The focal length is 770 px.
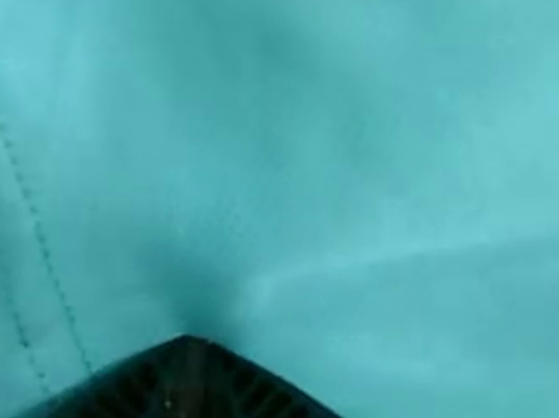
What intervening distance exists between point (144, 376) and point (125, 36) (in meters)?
0.049

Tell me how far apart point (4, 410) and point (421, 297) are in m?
0.068

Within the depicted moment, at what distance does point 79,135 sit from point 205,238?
24 millimetres

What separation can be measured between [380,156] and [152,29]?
0.039 m

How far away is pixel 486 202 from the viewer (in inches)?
4.89

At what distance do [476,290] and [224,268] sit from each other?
0.042 meters

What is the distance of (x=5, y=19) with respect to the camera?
10.4 cm

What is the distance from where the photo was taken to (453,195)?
0.403 feet

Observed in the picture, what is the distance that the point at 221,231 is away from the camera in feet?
0.386

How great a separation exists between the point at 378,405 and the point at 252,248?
0.116ft

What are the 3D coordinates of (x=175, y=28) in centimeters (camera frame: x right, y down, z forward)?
(-1.5, -2.6, 11.0)

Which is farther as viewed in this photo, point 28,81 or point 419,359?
point 419,359

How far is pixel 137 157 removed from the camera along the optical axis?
0.370ft

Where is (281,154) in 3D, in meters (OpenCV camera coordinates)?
(0.000, -0.008, 0.117)

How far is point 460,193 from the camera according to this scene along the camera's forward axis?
123 mm

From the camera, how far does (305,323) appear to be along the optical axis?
12.3 centimetres

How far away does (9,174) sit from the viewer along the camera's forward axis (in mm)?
108

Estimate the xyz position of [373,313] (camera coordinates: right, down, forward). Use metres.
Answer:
(0.015, 0.017, 0.125)

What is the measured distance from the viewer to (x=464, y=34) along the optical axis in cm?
11.7
